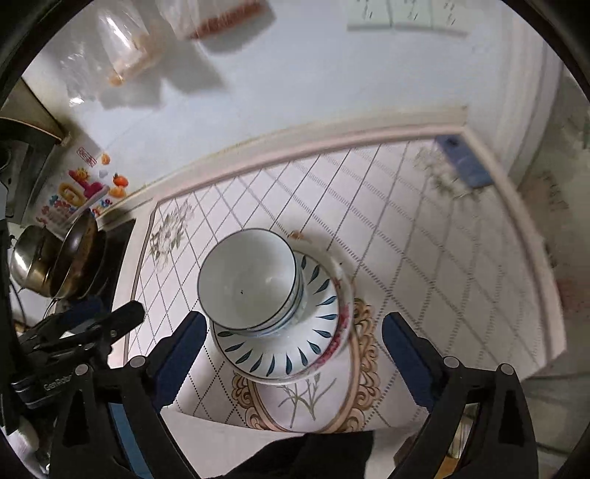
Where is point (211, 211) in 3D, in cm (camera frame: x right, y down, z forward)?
(-18.4, -8.7, 48.0)

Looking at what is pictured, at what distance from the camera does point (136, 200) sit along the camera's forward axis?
1.983 feet

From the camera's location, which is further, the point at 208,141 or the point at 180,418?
the point at 208,141

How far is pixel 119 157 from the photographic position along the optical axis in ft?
1.502

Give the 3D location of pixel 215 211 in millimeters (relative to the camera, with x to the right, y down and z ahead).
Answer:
(-170, -87, 475)

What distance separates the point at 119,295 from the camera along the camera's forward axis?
466 millimetres

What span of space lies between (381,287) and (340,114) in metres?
0.379

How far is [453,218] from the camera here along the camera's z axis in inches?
12.20

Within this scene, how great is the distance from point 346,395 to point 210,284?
0.223 meters

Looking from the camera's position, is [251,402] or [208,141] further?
[208,141]

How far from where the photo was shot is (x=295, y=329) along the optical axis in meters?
0.287

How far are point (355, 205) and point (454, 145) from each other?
0.290 meters

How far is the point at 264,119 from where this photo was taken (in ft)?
1.448

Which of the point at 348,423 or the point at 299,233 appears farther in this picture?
the point at 299,233

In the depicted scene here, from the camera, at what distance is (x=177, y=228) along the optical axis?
49.5cm

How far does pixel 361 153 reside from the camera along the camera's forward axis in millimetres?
432

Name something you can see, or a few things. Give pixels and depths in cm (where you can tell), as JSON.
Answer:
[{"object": "steel pot", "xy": [30, 266]}, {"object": "bowls", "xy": [254, 283], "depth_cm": 27.9}]

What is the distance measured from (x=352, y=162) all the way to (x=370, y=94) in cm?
16.7
